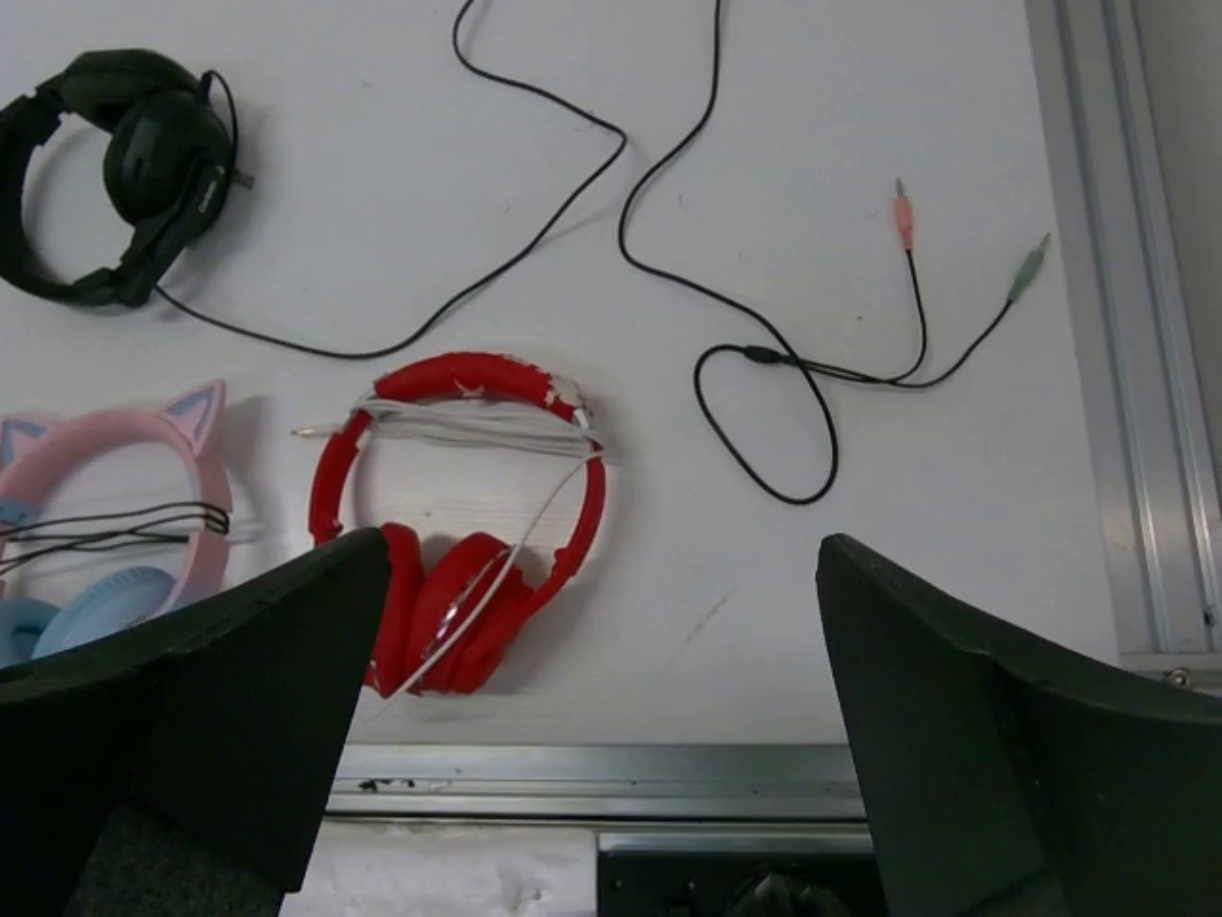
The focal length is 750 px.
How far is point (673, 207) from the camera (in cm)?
49.1
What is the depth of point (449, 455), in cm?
47.4
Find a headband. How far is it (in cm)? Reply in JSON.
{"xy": [44, 447], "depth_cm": 48.2}
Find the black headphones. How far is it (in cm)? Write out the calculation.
Location: (172, 153)
Edges: (118, 50), (118, 302)
Size in the image = 302 − 50 = 252 px
Actual size ≈ 16.4 cm
Distance from the camera = focal length × actual size ÷ size in the image = 750 × 16.4 ÷ 252 = 48.8 cm
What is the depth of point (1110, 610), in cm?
41.9
